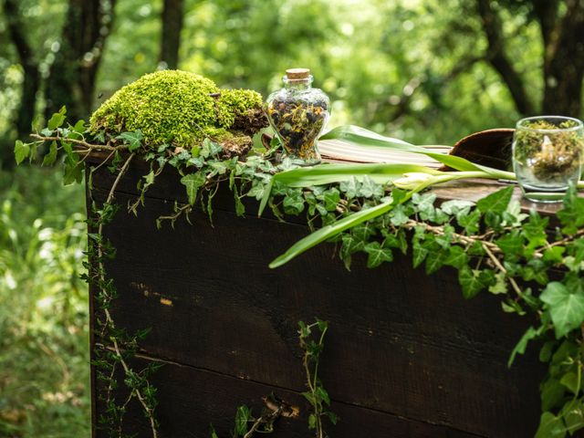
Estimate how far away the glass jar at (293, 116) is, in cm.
164.3
